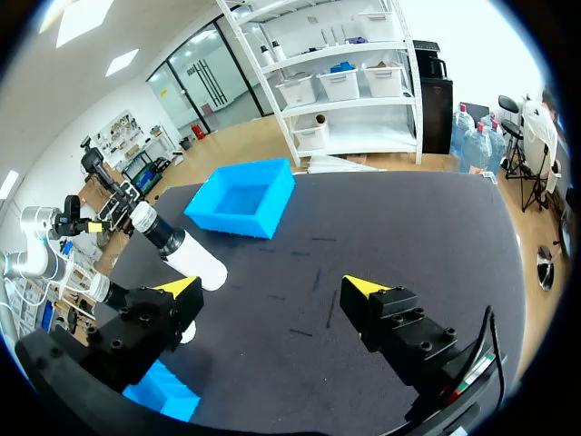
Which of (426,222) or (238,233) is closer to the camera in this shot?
(426,222)

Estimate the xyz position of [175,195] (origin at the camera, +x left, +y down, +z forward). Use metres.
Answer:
(0.424, -0.069, 0.696)

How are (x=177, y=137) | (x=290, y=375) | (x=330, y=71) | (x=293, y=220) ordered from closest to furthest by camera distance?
(x=290, y=375) → (x=293, y=220) → (x=330, y=71) → (x=177, y=137)

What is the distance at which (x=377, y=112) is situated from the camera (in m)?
1.46

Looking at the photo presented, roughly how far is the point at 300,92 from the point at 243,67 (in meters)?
2.26

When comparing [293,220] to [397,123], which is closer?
[293,220]

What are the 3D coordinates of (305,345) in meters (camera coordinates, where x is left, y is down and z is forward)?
(-0.035, 0.185, 0.220)

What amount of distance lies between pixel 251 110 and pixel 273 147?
1.64m

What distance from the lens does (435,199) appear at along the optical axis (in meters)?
0.28

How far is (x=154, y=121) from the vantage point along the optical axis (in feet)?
11.87

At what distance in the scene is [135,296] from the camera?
2.37 inches

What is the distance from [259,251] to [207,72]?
400.5cm

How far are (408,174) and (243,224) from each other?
14.27 inches

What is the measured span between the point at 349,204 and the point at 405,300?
0.31 meters

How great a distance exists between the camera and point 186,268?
10.87 inches

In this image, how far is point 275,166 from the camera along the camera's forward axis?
42.8cm

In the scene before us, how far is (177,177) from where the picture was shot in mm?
3041

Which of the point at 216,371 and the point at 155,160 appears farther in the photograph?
the point at 155,160

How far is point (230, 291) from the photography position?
0.32m

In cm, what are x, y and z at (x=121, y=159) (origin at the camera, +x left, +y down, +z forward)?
(347.5, -116.9, 300.4)

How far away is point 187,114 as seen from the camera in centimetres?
377.7

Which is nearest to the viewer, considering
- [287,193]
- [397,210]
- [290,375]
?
[290,375]

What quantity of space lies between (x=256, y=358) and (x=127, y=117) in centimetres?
502.2
